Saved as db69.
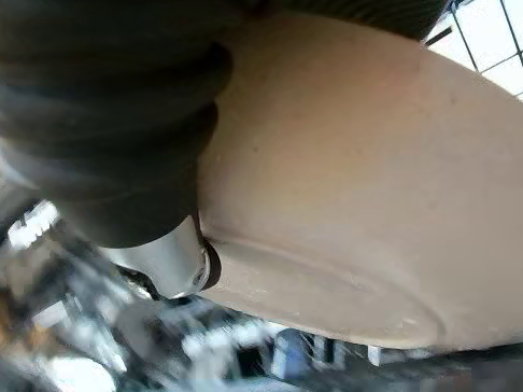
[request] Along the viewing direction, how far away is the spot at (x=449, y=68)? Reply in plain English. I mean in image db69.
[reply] 3.1 in from the camera.
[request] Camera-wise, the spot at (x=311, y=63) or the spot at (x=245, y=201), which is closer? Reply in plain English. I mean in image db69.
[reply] the spot at (x=311, y=63)
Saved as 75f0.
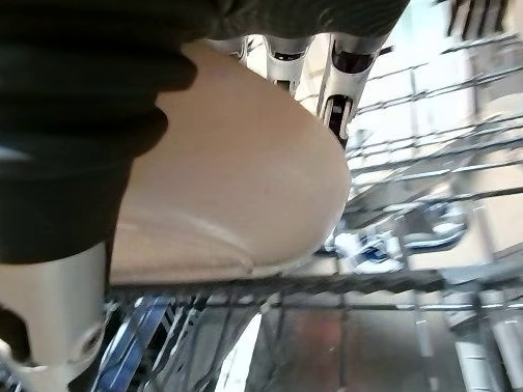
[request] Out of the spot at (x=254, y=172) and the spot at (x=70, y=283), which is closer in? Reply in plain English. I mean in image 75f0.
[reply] Should be the spot at (x=70, y=283).
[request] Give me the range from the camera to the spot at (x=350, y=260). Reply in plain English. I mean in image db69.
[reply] 4.1 in, roughly.
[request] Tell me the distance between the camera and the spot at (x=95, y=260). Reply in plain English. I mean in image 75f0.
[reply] It's about 2.8 in away.
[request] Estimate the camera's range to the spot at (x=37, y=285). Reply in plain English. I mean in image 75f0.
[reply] About 2.5 in.
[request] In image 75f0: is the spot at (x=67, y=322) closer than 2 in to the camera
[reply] no
